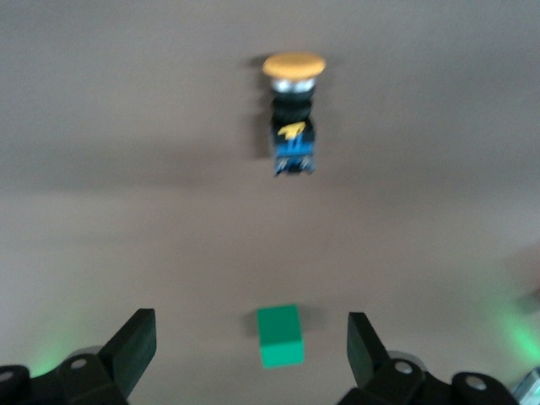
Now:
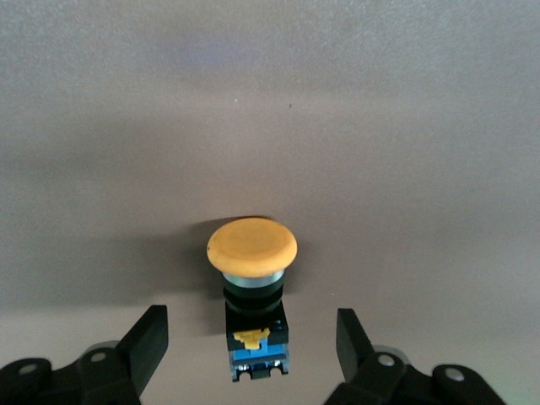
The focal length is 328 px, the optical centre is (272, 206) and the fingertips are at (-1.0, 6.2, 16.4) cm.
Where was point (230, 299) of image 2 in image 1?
[276, 106]
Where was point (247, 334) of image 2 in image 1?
[287, 126]
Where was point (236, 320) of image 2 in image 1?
[279, 125]
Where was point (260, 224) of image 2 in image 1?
[300, 52]
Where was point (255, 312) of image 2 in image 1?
[292, 116]
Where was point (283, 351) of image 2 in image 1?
[311, 149]
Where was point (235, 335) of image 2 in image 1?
[279, 131]
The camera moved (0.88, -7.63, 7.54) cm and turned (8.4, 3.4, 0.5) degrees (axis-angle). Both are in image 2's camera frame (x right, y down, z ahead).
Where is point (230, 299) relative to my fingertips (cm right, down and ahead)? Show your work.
Same point in image 1: (276, 106)
Lens distortion: small
Without the rotation = (276, 106) rotated by (-8.4, -3.4, -0.5) degrees = (256, 157)
Parallax in y = 157 - 299 = -142 px
Pixels from centre = 157 - 206 = -49 px
Depth = (focal length * move down - pixels from centre * move ahead) / parallax = (328 * (-7.63) - (-49) * 7.54) / (-142) = (-2502.64 - (-369.46)) / (-142) = -2133.18 / (-142) = 15.0 cm
Right of the camera = (x - centre x) * depth / focal length = (230 - 272) * 15.0 / 328 = -1.9 cm
Down from the camera = (y - centre y) * depth / focal length = (299 - 206) * 15.0 / 328 = 4.3 cm
From the fingertips = (right, down, depth) - fingertips = (-1.9, 4.3, 15.0) - (-1.0, 6.2, 16.4) = (-0.9, -1.9, -1.4) cm
Would closing now pinch that exact spot? no
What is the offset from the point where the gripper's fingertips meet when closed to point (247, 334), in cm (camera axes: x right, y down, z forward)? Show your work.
Same point in image 1: (287, 126)
Lens distortion: small
Without the rotation = (287, 126) rotated by (-8.4, -3.4, -0.5) degrees = (267, 176)
Parallax in y = 176 - 334 = -158 px
Pixels from centre = 176 - 206 = -30 px
Depth = (focal length * move down - pixels from centre * move ahead) / parallax = (328 * (-7.63) - (-30) * 7.54) / (-158) = (-2502.64 - (-226.2)) / (-158) = -2276.44 / (-158) = 14.4 cm
Right of the camera = (x - centre x) * depth / focal length = (247 - 272) * 14.4 / 328 = -1.1 cm
Down from the camera = (y - centre y) * depth / focal length = (334 - 206) * 14.4 / 328 = 5.6 cm
From the fingertips = (right, down, depth) - fingertips = (-1.1, 5.6, 14.4) - (-1.0, 6.2, 16.4) = (-0.1, -0.6, -2.0) cm
Would closing now pinch that exact spot? yes
